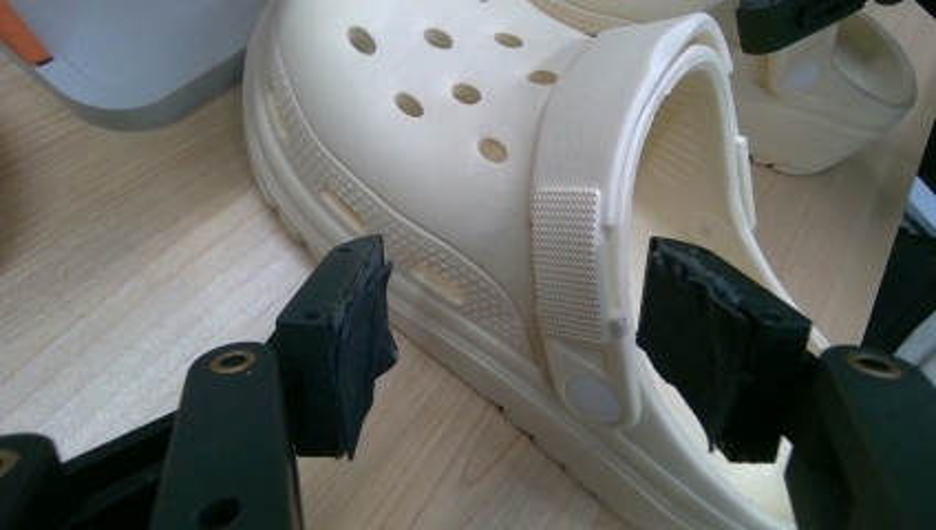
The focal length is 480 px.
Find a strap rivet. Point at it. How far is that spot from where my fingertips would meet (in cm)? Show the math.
Where the fingertips would meet: pixel (511, 273), depth ≈ 11.2 cm
Strap rivet: pixel (597, 400), depth ≈ 12.7 cm
Ahead = object depth - fingertip depth = 12.7 - 11.2 = 1.5 cm
Right of the fingertips ≈ 2.4 cm
Down from the fingertips ≈ 3.4 cm
Total distance = √(ahead² + right² + down²) = √(1.5² + 2.4² + 3.4²) = 4.4 cm
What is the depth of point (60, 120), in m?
0.162
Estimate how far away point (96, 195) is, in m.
0.158
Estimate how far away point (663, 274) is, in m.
0.092
